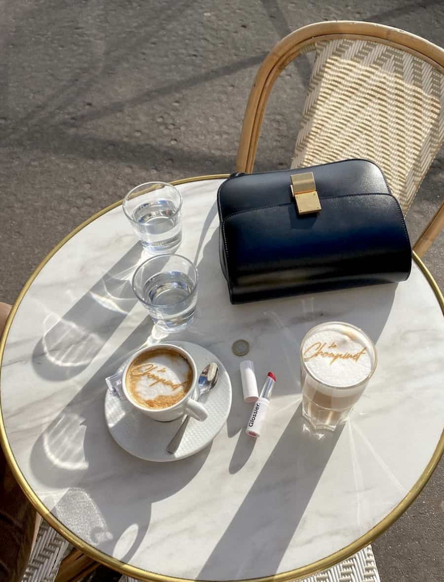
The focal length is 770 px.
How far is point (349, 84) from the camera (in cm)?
125.7
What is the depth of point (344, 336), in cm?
90.0
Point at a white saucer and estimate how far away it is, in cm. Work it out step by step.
Pixel: (161, 433)
Endpoints: (119, 444), (230, 387)
Span in the image = sqrt((230 - 119)^2 + (444 - 387)^2) = 125 px
Real span: about 15.3 cm
Depth = focal length * real span / span in the image = 770 * 15.3 / 125 = 94.2 cm
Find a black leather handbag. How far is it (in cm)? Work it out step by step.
Pixel: (310, 231)
Endpoints: (219, 238), (404, 224)
Span in the image = sqrt((404 - 219)^2 + (238 - 224)^2) = 186 px
Real span: about 24.1 cm
Depth = focal length * real span / span in the image = 770 * 24.1 / 186 = 99.8 cm
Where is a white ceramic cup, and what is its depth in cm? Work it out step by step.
Pixel: (178, 406)
Endpoints: (136, 351), (197, 419)
Span in the image = sqrt((197 - 136)^2 + (419 - 351)^2) = 91 px
Real span: about 10.5 cm
Depth = focal length * real span / span in the image = 770 * 10.5 / 91 = 88.8 cm
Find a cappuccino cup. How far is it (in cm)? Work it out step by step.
Pixel: (163, 383)
Endpoints: (131, 356), (204, 419)
Span in the image = sqrt((204 - 131)^2 + (419 - 356)^2) = 96 px
Real span: about 11.3 cm
Depth = focal length * real span / span in the image = 770 * 11.3 / 96 = 90.6 cm
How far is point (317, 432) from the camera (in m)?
0.94
